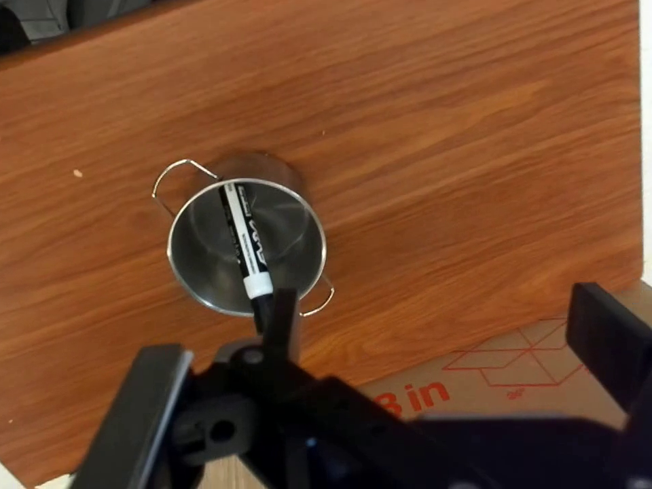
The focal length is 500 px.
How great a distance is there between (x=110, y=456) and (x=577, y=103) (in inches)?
15.06

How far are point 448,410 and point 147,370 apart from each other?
0.349 metres

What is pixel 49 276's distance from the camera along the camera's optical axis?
14.46 inches

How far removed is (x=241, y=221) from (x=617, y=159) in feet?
0.976

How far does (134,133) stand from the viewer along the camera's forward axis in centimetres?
33.2

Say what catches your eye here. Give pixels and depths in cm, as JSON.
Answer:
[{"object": "pot", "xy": [191, 272], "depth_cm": 32.5}, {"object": "marker", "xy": [246, 238], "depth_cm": 31.9}]

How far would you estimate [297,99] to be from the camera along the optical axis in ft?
1.100

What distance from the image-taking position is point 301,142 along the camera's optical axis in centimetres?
34.8

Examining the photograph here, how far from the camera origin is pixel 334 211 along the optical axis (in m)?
0.375

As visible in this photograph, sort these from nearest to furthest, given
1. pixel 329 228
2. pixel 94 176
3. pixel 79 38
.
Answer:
1. pixel 79 38
2. pixel 94 176
3. pixel 329 228

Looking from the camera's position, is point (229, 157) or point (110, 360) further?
point (110, 360)

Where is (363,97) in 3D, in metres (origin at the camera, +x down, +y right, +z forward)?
(-0.101, 0.026, 0.340)

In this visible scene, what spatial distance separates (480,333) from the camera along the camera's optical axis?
44.4 cm

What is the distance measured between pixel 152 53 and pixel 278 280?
168mm

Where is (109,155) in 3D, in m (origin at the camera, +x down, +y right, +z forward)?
(-0.059, -0.142, 0.336)

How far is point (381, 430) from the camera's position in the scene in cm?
8.4

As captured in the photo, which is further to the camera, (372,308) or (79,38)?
(372,308)

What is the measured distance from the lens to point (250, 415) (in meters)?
0.107
